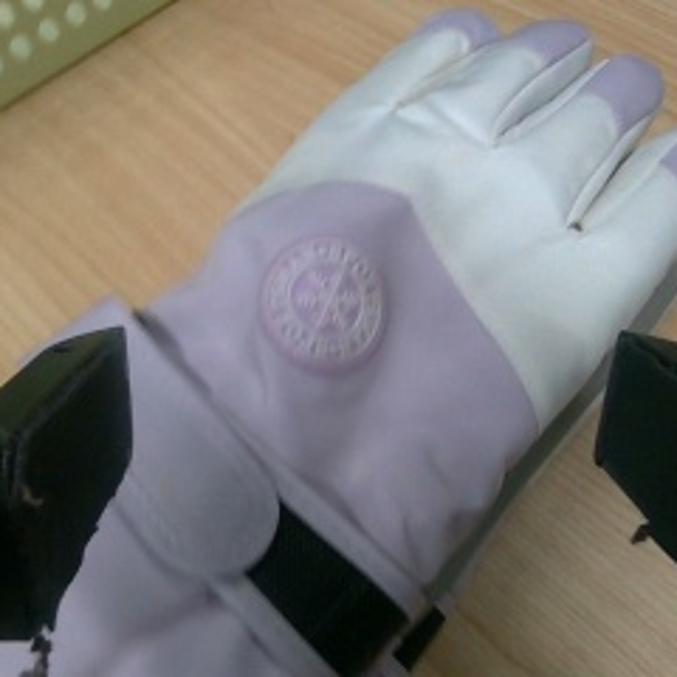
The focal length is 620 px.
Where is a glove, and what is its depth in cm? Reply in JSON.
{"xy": [461, 232], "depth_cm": 14.4}
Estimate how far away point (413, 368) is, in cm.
13.4
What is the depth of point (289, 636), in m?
0.110
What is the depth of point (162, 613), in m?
0.116
